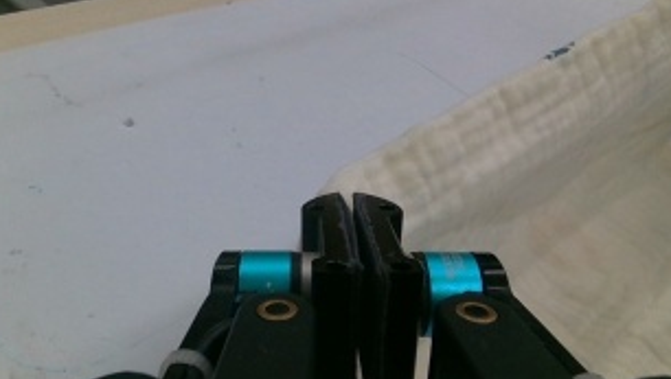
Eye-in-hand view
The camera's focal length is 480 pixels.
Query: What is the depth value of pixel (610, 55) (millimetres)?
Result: 230 millimetres or so.
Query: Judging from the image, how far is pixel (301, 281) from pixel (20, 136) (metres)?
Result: 0.207 metres
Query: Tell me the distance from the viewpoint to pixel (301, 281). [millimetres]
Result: It's roughly 85 millimetres from the lens.
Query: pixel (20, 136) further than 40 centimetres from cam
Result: Nope.
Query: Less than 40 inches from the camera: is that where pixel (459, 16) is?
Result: Yep.
